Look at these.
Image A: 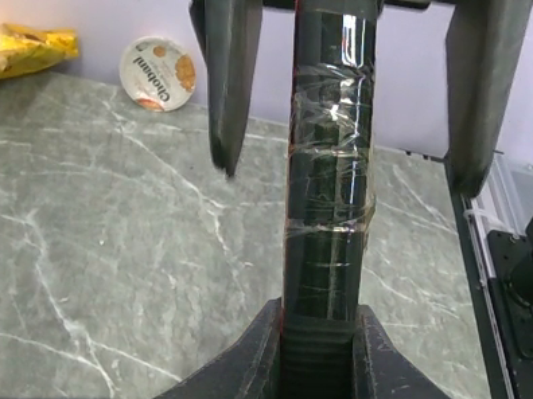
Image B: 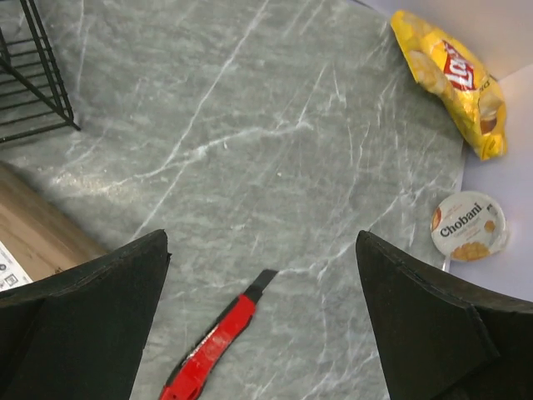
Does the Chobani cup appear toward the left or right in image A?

Left.

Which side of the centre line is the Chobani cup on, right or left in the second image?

Right.

